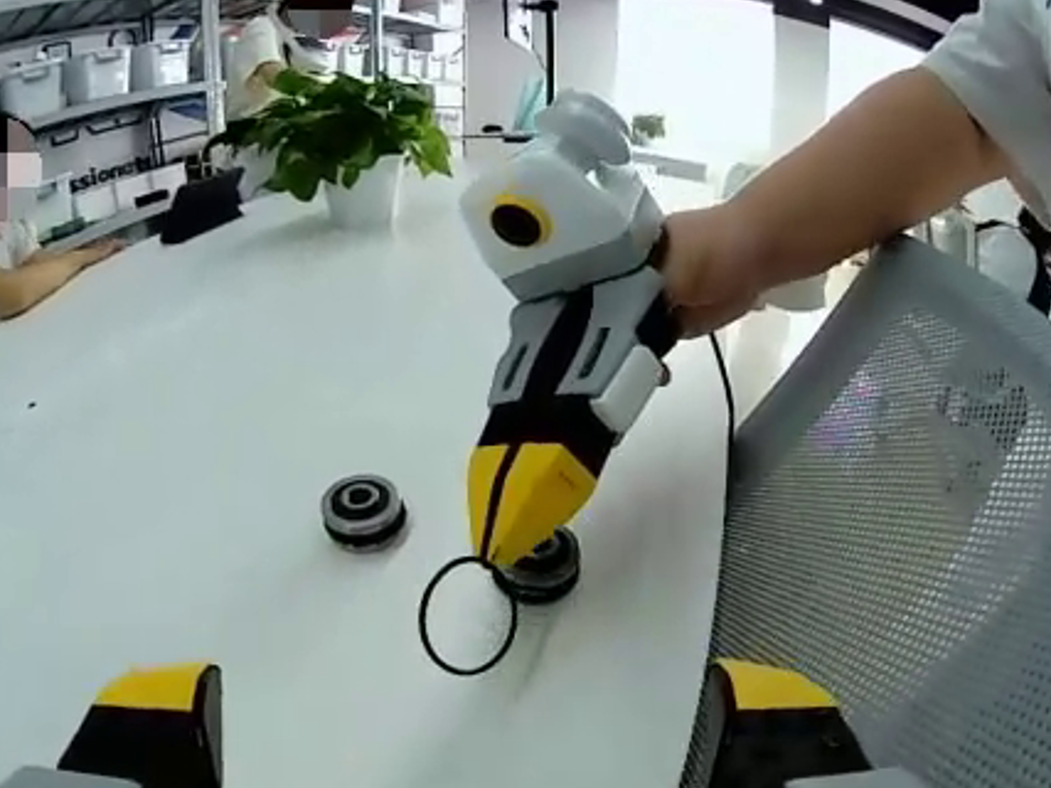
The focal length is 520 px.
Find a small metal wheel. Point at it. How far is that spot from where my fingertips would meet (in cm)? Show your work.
Where the fingertips would meet: at (502, 679), depth ~ 11.6 cm
Small metal wheel: at (360, 506), depth ~ 25.6 cm
Ahead = object depth - fingertip depth = 25.6 - 11.6 = 14.0 cm
Right of the fingertips ~ -6.7 cm
Down from the fingertips ~ -2.3 cm
Straight-line distance = sqrt(ahead**2 + right**2 + down**2) = sqrt(14.0**2 + (-6.7)**2 + (-2.3)**2) = 15.7 cm
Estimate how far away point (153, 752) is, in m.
0.062
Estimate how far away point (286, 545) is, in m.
0.260
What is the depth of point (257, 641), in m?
0.210
